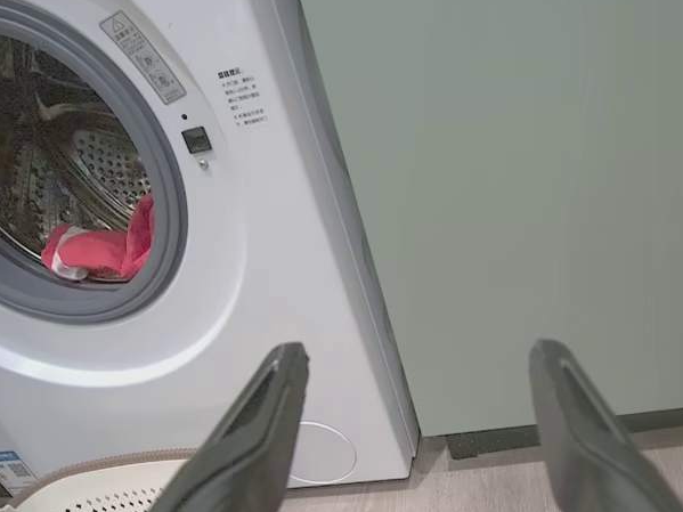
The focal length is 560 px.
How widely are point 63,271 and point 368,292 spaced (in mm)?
411

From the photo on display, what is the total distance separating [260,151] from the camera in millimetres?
548

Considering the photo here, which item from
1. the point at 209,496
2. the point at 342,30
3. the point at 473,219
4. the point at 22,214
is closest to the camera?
the point at 209,496

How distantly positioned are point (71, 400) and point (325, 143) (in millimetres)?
488

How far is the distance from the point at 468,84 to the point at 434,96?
0.101 ft

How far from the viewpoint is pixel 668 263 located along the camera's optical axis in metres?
0.533

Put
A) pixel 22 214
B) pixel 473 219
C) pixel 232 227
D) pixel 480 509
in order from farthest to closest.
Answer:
pixel 22 214, pixel 480 509, pixel 232 227, pixel 473 219

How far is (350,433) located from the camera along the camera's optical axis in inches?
27.29

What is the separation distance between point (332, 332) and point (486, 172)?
0.793 feet

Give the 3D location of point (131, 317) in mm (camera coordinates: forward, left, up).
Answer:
(698, 248, -76)

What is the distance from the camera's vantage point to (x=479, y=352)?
2.029 feet

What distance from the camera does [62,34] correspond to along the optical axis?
56.0 cm

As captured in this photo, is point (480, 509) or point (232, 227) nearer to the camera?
point (232, 227)

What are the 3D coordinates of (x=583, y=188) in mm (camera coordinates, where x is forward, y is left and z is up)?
(518, -231, 65)

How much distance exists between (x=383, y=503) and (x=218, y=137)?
0.505 m

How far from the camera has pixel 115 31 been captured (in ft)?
1.798

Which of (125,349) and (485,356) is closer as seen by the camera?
(485,356)

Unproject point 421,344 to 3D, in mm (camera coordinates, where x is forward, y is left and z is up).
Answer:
(627, -92, -103)

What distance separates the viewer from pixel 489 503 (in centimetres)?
67.1

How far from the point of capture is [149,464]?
71.5 cm

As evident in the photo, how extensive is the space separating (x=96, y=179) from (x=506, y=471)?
2.274 ft

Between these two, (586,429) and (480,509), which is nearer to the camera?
(586,429)

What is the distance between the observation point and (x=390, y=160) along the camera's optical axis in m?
0.542
